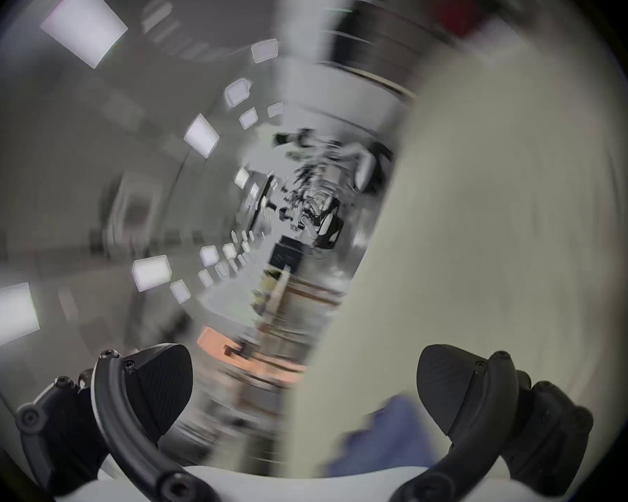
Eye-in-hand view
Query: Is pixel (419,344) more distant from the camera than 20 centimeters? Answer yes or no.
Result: Yes
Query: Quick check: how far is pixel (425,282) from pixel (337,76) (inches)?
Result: I get 116.3 inches.
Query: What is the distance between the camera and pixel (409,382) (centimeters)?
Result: Roughly 35.7 centimeters.
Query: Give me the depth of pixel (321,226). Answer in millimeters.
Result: 3731 millimeters, roughly.
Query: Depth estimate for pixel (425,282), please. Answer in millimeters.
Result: Close to 495 millimeters.
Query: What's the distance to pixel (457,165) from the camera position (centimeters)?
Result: 51.1 centimeters.
